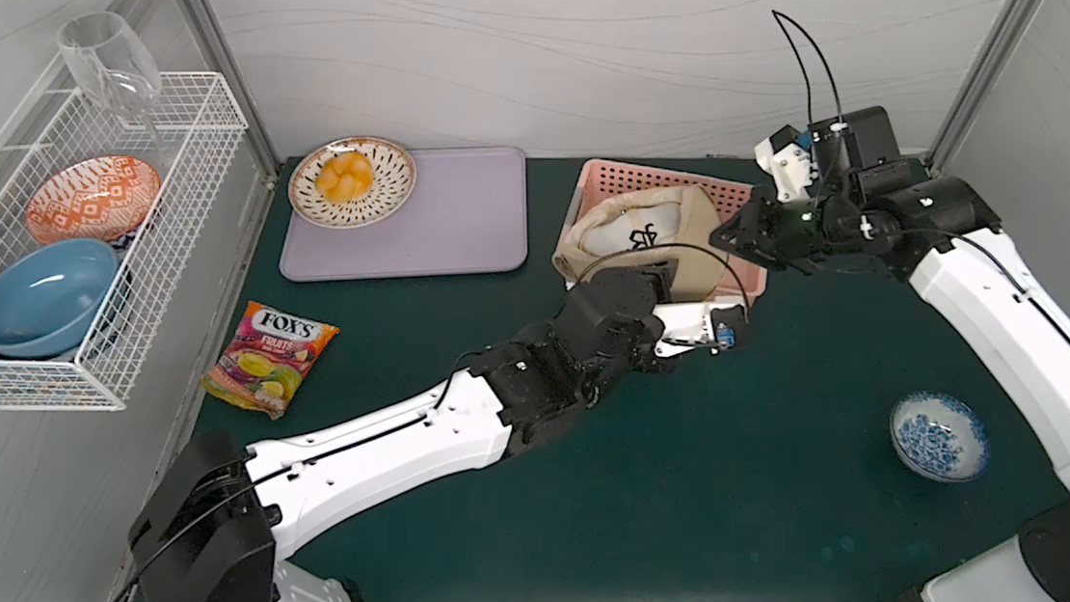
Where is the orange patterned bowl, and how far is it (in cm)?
(107, 197), 72.8 cm
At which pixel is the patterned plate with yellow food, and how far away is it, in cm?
(341, 182), 115.5 cm
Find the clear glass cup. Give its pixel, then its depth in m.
(121, 76), 0.697 m
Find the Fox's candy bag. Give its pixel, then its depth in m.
(272, 347), 0.982 m
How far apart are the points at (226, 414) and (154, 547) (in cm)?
52.0
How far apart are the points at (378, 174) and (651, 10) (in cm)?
53.2
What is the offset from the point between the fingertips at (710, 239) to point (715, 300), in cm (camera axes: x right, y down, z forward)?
-1.9, 5.4, -12.2
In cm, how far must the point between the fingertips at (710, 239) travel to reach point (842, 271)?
15.7
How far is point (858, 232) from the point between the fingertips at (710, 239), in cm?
22.4
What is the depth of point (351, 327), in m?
1.007
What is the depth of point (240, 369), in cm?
93.6
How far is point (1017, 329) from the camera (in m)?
0.483
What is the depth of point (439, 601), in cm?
79.8
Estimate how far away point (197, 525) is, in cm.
41.1
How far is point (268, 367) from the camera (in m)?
0.948
